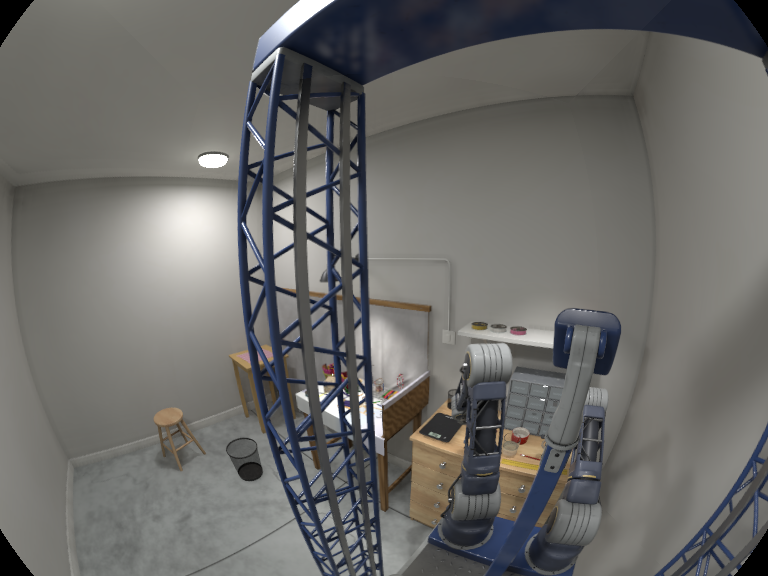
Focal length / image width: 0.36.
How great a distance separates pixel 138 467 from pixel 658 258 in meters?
3.821

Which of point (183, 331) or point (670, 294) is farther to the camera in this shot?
point (183, 331)

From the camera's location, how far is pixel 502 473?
0.932 metres

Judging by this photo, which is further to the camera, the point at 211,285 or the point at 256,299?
the point at 256,299

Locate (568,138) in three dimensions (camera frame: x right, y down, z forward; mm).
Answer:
(886, -718, 965)

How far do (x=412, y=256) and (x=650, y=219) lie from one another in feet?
4.347

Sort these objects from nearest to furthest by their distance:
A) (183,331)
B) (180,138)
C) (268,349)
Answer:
(180,138) → (183,331) → (268,349)

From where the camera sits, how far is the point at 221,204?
90.06 inches

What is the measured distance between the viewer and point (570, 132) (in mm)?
951

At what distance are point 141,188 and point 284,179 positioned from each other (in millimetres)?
1390

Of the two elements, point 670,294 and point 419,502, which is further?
point 419,502

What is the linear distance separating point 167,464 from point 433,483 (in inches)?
88.67

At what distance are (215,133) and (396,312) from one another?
164.2 cm

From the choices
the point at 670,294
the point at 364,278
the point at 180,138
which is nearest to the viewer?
the point at 364,278

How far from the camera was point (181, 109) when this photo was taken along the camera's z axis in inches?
35.76

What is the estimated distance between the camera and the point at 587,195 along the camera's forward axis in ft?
3.179

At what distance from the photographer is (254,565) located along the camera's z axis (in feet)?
2.827

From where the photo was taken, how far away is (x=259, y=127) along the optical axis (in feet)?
4.426

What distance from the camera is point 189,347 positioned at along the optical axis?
210.9cm

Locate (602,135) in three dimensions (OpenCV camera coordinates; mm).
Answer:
(1031, -720, 853)

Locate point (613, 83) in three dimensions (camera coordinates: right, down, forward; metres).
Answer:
(1.040, -0.927, 0.667)

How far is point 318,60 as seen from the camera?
0.202 metres

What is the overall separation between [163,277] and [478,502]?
105.32 inches
